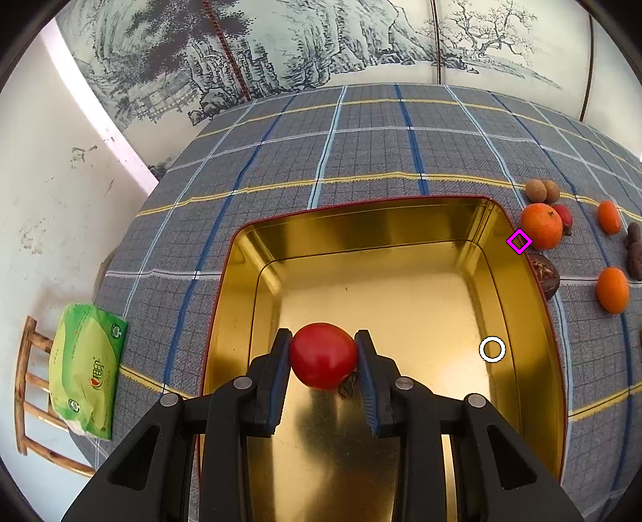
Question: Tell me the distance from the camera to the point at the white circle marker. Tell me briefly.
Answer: Maybe 125 mm.

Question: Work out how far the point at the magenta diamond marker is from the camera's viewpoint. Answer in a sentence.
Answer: The camera is 106 mm from the point at the magenta diamond marker.

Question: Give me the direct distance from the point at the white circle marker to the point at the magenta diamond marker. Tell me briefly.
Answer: 70 mm

